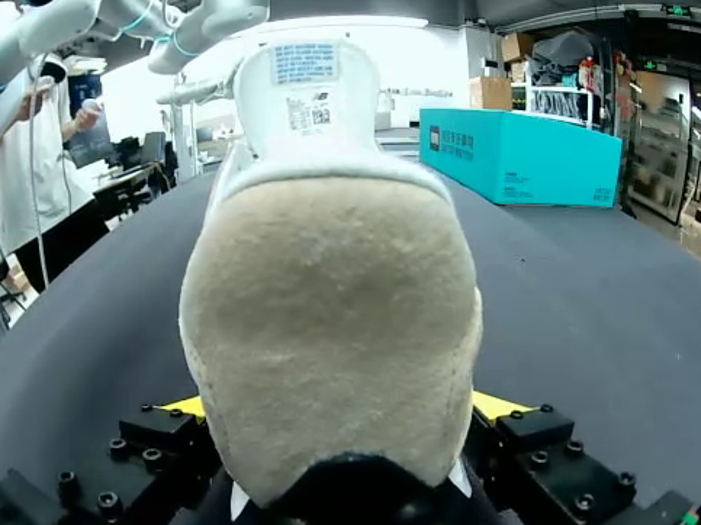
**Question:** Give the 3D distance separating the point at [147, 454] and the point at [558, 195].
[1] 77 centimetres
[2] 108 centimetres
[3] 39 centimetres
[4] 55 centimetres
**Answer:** [4]

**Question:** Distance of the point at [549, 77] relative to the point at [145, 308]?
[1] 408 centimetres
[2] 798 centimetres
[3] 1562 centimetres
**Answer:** [1]

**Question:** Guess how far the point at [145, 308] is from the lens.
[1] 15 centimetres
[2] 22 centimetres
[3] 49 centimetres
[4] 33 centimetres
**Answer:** [2]

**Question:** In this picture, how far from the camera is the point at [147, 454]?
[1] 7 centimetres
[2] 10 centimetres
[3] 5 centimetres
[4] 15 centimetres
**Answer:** [3]

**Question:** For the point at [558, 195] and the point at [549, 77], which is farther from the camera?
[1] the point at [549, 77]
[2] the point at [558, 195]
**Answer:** [1]

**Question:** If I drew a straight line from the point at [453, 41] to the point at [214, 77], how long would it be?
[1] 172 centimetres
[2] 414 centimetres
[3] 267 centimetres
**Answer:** [2]

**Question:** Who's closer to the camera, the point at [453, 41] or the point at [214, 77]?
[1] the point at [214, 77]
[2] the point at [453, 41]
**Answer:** [1]

